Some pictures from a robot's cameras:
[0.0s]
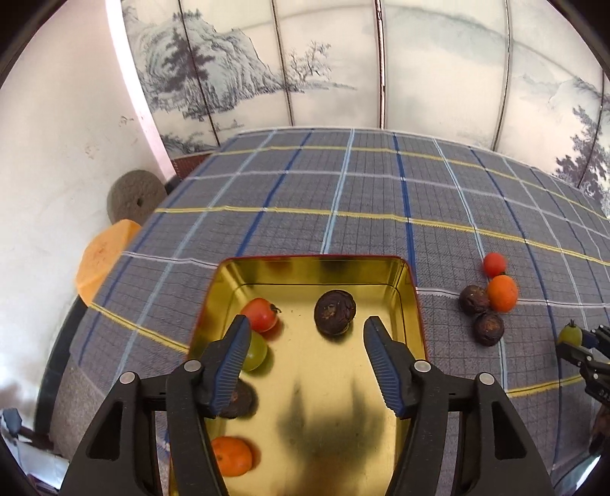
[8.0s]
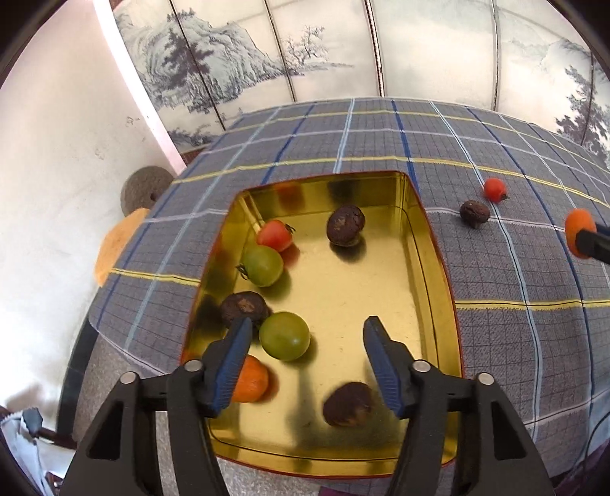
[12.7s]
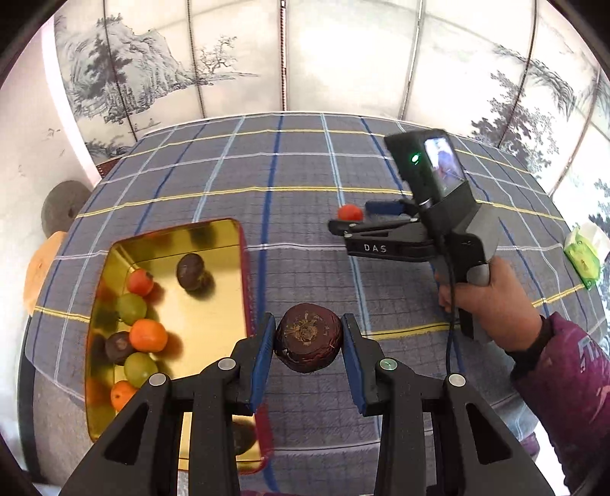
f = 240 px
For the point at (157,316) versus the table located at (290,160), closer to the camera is the point at (157,316).
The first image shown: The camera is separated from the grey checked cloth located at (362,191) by 35 cm.
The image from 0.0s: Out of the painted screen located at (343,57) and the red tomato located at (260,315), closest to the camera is the red tomato.
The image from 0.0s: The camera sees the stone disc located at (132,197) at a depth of 120 cm.
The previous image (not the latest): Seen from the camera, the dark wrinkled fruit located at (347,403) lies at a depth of 14 cm.
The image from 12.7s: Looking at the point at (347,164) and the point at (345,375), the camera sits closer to the point at (345,375).
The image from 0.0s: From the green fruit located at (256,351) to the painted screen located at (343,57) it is 102 cm.
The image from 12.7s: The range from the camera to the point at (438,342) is 21 cm.
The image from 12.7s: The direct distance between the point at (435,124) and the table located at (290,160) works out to 85 cm.
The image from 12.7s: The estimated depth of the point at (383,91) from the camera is 76 cm.
